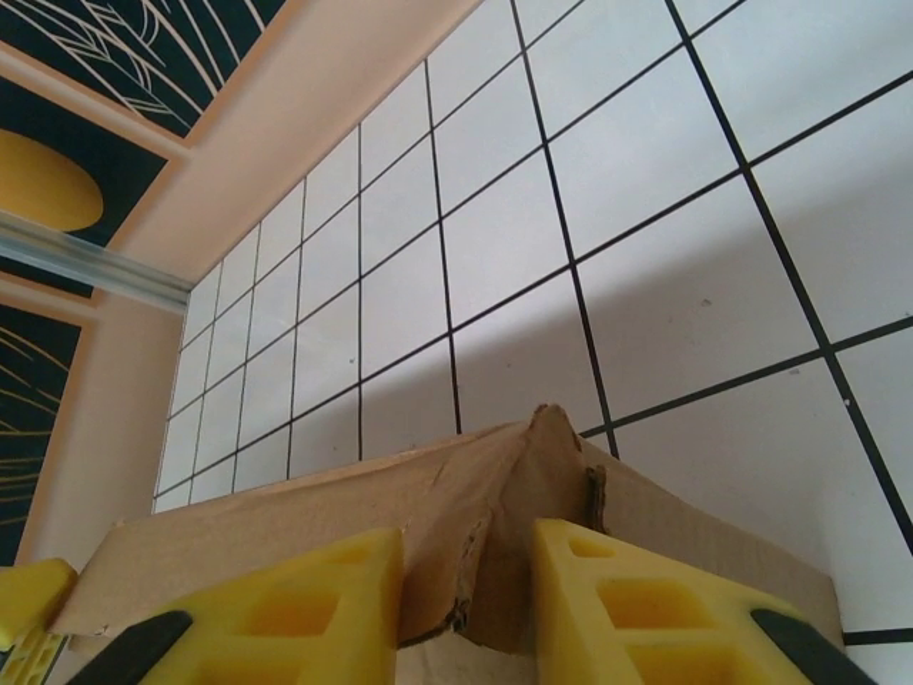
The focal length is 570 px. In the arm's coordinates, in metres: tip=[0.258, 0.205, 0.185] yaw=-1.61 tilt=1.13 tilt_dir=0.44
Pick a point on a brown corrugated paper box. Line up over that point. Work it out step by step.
Brown corrugated paper box: at (464, 498)
Spot straight below the gripper: (468, 556)
Gap right in the picture ~ 0.004 m
Gap up in the picture ~ 0.008 m
Picture right, in the arm's axes = (cos(yaw), sin(yaw)) = (cos(-1.61), sin(-1.61)) = (-0.039, -0.999)
Picture up, in the arm's axes = (-sin(yaw), cos(yaw)) = (0.999, -0.039)
Move = gap right * picture right + gap up * picture up = 0.004 * (-0.039, -0.999) + 0.008 * (0.999, -0.039) = (0.008, -0.004) m
Goal = tip + move = (0.258, 0.205) + (0.008, -0.004) = (0.266, 0.201) m
Distance to move = sqrt(0.008**2 + (-0.004)**2) = 0.009 m
Already lined up (within 0.02 m)? 0.009 < 0.02, so yes
